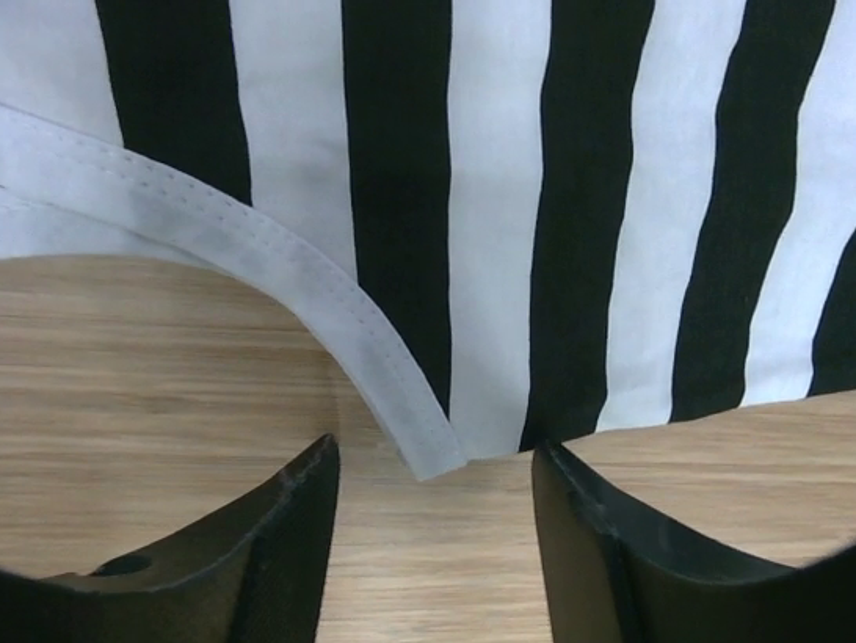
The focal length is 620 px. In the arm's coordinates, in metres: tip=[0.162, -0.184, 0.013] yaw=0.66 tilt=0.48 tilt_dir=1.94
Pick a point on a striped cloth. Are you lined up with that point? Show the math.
Striped cloth: pixel (551, 218)
Going straight down, the gripper lands at: (439, 455)
Gap right in the picture ≈ 0.024 m
Gap up in the picture ≈ 0.055 m
Picture right, in the arm's axes = (cos(yaw), sin(yaw)) = (cos(0.66), sin(0.66)) = (0.790, 0.613)
Picture up, in the arm's axes = (-sin(yaw), cos(yaw)) = (-0.613, 0.790)
Move = gap right * picture right + gap up * picture up = 0.024 * (0.790, 0.613) + 0.055 * (-0.613, 0.790) = (-0.015, 0.058) m
Target = tip + move = (0.162, -0.184) + (-0.015, 0.058) = (0.147, -0.126) m
Length of the move = sqrt((-0.015)^2 + 0.058^2) = 0.060 m
Lined up (within 0.02 m)? 0.060 >= 0.02, so no
